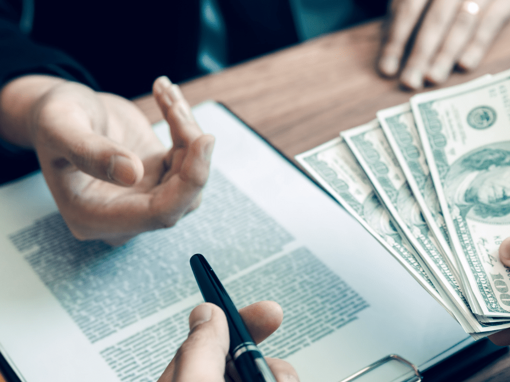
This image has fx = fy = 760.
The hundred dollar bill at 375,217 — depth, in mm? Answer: About 437 mm.
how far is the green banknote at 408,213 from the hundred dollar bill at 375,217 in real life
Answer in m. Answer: About 0.021 m.
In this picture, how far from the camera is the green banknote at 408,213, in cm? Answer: About 44.2 cm.
